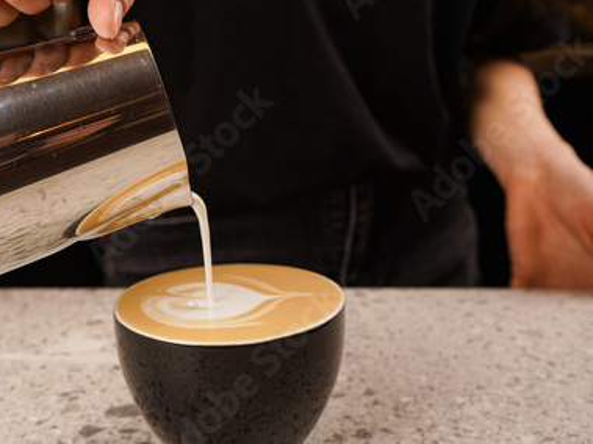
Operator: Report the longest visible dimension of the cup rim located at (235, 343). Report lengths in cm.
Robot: 9.1cm.
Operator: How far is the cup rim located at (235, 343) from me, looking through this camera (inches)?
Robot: 18.0in.
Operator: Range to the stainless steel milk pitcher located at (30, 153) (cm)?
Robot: 45.1cm.
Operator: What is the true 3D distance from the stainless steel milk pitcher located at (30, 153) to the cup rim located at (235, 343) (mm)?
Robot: 107mm.
